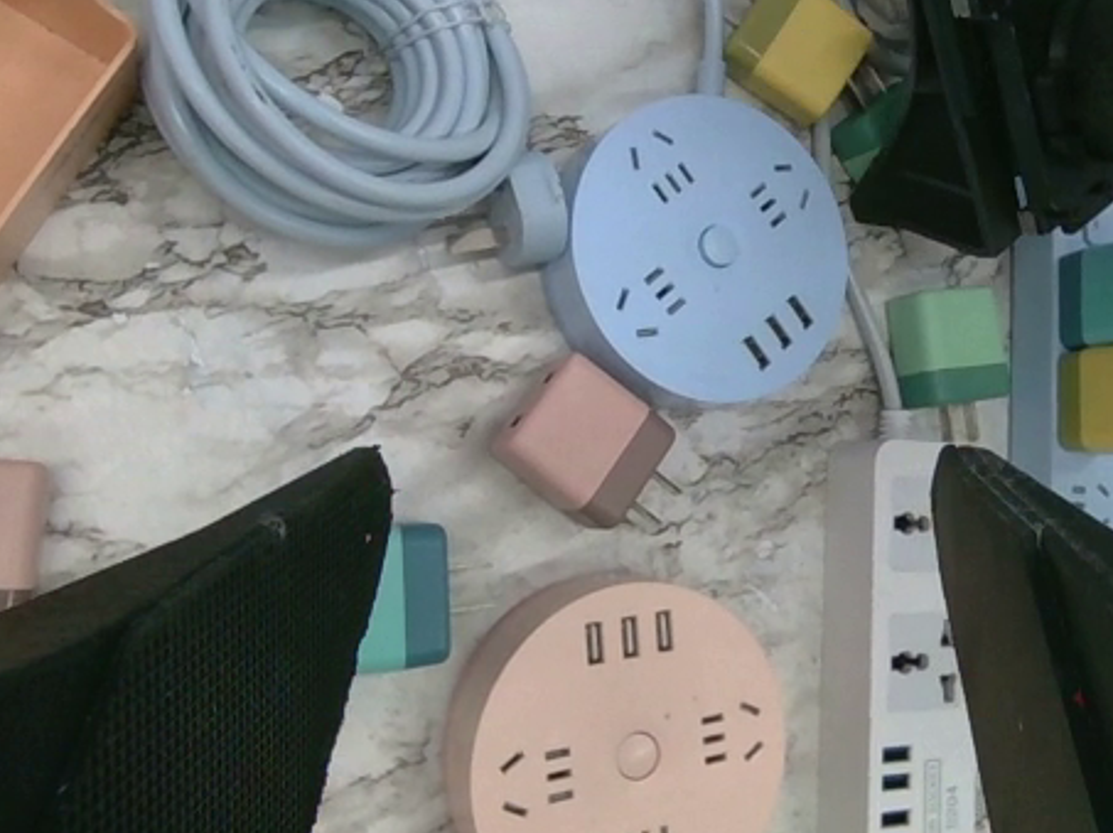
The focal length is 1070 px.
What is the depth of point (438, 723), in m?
0.331
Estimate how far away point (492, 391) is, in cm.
35.3
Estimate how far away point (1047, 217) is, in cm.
35.1
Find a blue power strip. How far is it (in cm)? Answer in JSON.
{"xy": [1089, 477], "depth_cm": 44.0}
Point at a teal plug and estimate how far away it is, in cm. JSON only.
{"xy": [409, 617], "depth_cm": 30.5}
